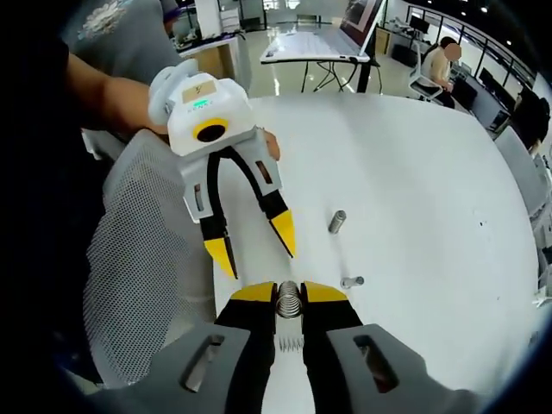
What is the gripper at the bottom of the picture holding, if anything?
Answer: A small metal coil spring.
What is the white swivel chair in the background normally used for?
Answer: It is used for sitting on, usually at a desk.
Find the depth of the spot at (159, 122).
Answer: The estimated depth of the spot at (159, 122) from the camera is 11.3 centimetres.
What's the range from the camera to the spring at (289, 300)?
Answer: The image puts the spring at (289, 300) at a depth of 10.3 centimetres.
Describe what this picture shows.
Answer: A wide-angle view over a white table in an office, with a yellow-tipped gripper at the bottom edge, a second hand-held gripper at the left, and a few small metal parts on the tabletop.
